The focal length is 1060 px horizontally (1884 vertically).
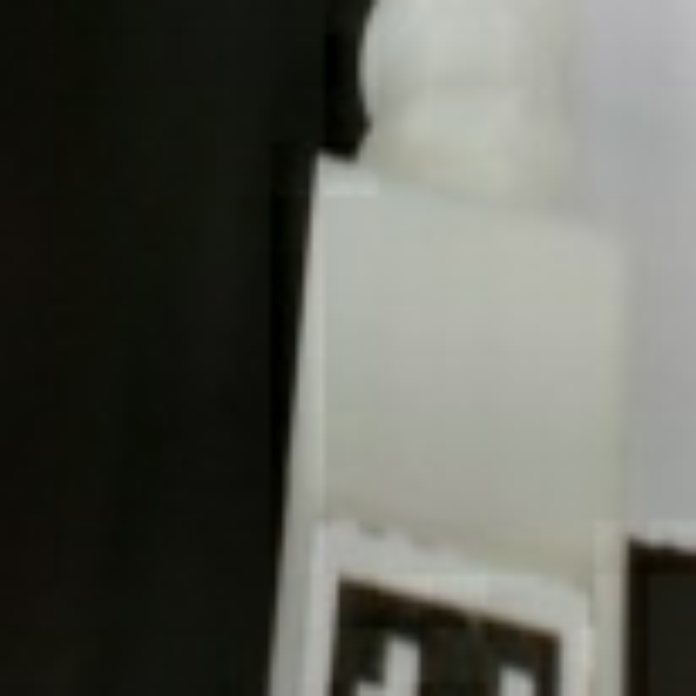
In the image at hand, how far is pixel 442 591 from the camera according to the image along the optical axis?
0.09m

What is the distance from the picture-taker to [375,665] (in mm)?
92

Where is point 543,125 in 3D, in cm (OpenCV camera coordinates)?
(2.0, -1.3, 11.0)

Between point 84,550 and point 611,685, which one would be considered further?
point 84,550

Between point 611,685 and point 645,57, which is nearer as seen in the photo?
point 611,685

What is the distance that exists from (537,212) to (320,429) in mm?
24

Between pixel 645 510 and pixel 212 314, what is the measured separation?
0.05 metres

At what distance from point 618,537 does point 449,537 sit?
1.5 cm

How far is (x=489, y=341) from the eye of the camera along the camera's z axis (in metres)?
0.10

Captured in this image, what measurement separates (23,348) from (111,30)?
0.084 feet

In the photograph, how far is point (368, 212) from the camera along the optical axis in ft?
0.33

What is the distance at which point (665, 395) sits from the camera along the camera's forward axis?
129 mm

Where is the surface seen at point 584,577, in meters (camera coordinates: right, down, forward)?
(0.021, 0.011, 0.094)

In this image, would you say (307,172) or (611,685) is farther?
(307,172)

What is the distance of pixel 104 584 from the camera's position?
0.12 metres

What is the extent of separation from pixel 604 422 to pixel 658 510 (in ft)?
0.11

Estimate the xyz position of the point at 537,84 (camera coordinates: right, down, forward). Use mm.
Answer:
(20, -16, 111)

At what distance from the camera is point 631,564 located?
12.5 centimetres

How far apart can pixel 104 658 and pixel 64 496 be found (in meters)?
0.01

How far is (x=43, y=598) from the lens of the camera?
123mm

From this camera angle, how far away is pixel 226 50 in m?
0.14
